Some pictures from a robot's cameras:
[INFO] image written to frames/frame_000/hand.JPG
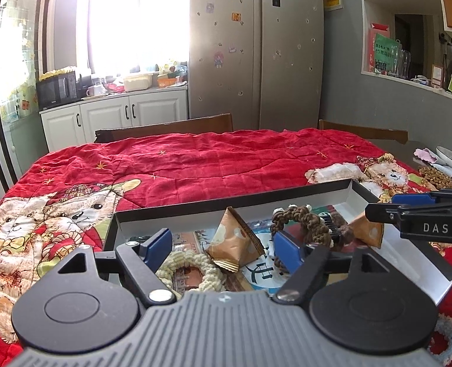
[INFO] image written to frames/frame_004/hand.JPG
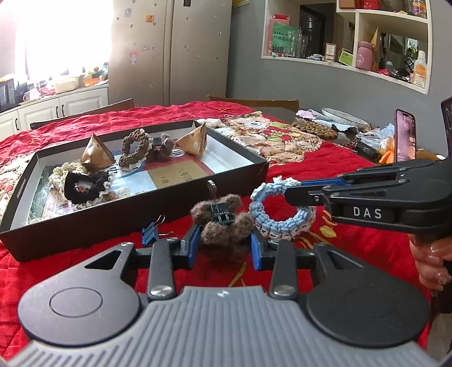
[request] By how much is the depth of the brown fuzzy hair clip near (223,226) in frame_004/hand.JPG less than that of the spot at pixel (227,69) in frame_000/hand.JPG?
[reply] 41.8 in
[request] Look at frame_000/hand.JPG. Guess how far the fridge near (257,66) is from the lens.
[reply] 48.0 in
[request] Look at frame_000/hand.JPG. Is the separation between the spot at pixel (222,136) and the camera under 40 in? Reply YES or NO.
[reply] YES
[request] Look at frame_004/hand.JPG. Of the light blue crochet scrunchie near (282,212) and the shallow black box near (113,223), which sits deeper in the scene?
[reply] the light blue crochet scrunchie
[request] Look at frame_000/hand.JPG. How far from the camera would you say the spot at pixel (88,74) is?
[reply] 59.4 in
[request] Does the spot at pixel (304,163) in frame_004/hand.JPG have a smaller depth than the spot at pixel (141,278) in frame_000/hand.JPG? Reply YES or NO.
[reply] NO
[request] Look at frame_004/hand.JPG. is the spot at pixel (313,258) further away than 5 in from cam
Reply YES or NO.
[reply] NO
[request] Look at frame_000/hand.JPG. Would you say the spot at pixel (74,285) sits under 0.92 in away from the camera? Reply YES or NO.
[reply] NO
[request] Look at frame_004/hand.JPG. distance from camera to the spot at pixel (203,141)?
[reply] 13.1 in
